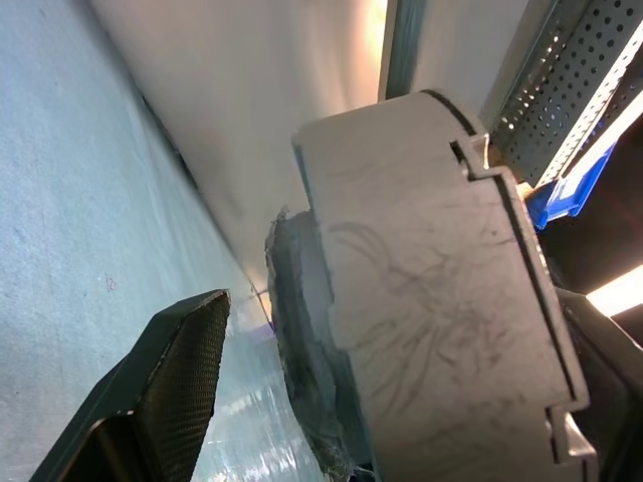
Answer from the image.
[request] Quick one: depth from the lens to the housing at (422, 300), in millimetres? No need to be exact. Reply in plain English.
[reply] Along the camera's viewing axis, the housing at (422, 300) is 62 mm out.
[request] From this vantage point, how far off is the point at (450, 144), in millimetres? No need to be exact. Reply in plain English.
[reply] The depth of the point at (450, 144) is 70 mm.
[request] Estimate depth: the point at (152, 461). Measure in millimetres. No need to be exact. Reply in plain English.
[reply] The estimated depth of the point at (152, 461) from the camera is 64 mm.
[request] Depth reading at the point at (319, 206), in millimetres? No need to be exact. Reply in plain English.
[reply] The point at (319, 206) sits 68 mm from the camera.
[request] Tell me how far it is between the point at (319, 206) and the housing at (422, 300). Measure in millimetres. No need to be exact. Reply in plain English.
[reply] The direct distance between the point at (319, 206) and the housing at (422, 300) works out to 23 mm.
